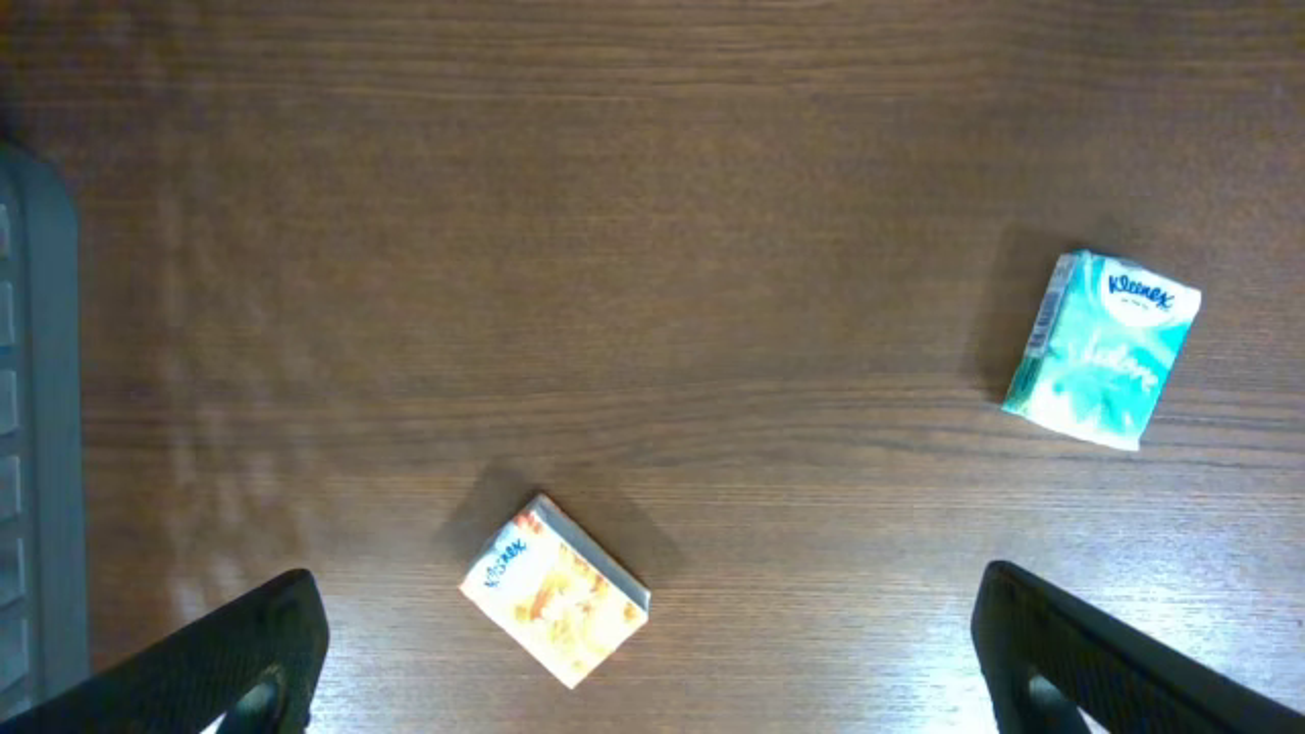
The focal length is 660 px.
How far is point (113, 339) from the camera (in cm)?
31.6
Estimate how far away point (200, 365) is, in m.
0.317
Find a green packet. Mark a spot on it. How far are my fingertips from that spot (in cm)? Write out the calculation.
Where the fingertips would meet: at (647, 602), depth: about 9.5 cm
Green packet: at (1116, 315), depth: about 27.7 cm
Forward = object depth - fingertip depth = 27.7 - 9.5 = 18.2 cm
Right of the fingertips: about 19.6 cm
Down from the fingertips: about -5.6 cm
Straight-line distance = sqrt(forward^2 + right^2 + down^2) = sqrt(18.2^2 + 19.6^2 + (-5.6)^2) = 27.3 cm
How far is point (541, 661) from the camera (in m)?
0.304
